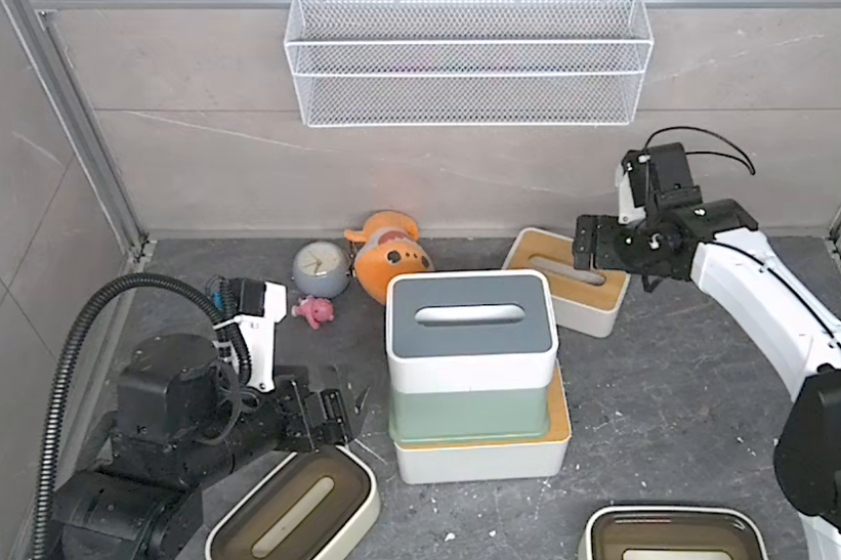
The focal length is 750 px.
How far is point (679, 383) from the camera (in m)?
1.049
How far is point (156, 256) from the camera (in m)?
1.216
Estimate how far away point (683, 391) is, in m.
1.043
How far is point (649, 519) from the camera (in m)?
0.847
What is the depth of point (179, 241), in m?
1.240
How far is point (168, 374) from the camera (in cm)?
48.8
